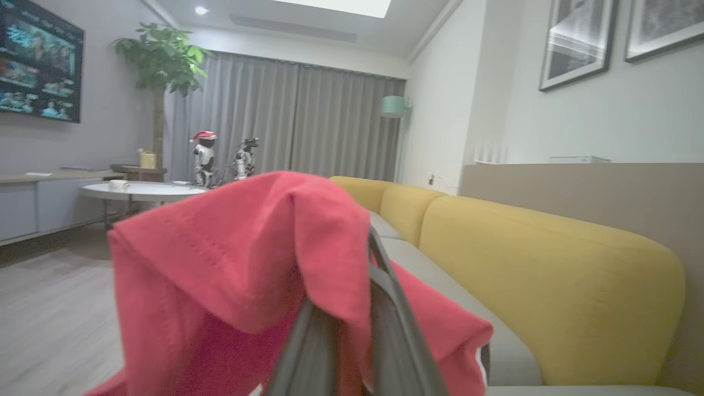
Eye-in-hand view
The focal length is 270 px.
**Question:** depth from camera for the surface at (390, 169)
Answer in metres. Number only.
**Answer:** 3.79

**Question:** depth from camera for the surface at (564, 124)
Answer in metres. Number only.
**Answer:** 1.38

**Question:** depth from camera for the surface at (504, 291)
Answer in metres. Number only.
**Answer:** 0.89

